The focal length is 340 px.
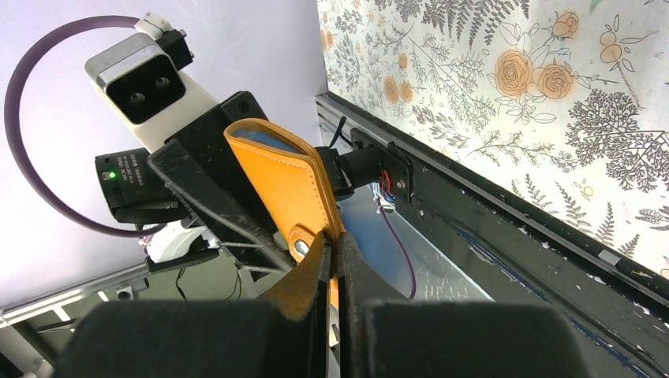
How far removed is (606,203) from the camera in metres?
0.26

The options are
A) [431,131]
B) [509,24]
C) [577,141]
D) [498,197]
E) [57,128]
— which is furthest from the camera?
[57,128]

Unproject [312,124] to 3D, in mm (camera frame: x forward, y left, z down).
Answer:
(851, 62, -170)

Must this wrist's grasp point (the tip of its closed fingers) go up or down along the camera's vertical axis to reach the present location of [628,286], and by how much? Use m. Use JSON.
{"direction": "down", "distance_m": 0.056}

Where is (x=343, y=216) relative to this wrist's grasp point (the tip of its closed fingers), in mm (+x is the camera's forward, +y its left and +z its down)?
(774, -16, 45)

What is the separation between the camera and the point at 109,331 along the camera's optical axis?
32mm

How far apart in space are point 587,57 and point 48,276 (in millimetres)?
1025

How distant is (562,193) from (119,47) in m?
0.34

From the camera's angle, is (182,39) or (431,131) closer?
(182,39)

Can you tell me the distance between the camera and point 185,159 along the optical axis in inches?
8.37

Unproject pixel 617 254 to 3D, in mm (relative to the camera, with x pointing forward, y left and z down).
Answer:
(267, -221, 49)

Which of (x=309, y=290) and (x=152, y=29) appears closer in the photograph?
(x=309, y=290)

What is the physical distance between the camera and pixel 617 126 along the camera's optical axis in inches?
9.15

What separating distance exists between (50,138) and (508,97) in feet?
2.57

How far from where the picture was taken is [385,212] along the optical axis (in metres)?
0.64

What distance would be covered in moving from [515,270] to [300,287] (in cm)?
35.8

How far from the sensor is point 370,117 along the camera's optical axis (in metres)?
0.59

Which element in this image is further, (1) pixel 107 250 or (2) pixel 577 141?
(1) pixel 107 250

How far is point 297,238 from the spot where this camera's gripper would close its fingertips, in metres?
0.02

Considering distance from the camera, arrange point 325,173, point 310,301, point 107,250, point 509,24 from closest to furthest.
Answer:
point 310,301
point 325,173
point 509,24
point 107,250

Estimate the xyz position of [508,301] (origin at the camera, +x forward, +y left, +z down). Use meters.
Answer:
(0.390, -0.196, 0.125)

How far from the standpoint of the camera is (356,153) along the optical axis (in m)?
0.57

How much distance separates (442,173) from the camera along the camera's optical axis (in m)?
0.45

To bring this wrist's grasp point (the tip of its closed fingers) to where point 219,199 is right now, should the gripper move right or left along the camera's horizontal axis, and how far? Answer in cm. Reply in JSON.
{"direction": "left", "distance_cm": 7.3}

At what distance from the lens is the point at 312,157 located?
0.415ft

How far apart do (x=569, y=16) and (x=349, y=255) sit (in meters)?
0.25

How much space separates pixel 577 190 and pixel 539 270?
0.10m
